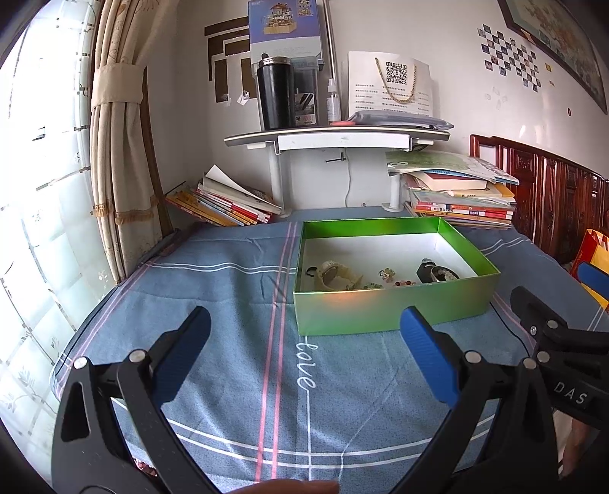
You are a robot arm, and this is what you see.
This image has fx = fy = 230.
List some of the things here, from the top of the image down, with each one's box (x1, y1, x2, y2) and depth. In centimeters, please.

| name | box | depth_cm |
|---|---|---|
| white paper bag | [349, 52, 433, 116] | 45.8 |
| black tumbler | [257, 56, 296, 131] | 36.5 |
| book | [386, 151, 519, 185] | 44.2 |
| book | [410, 172, 487, 191] | 43.8 |
| book | [442, 182, 503, 198] | 44.5 |
| green box | [294, 217, 500, 336] | 43.5 |
| beige scrunchie | [314, 261, 363, 291] | 34.9 |

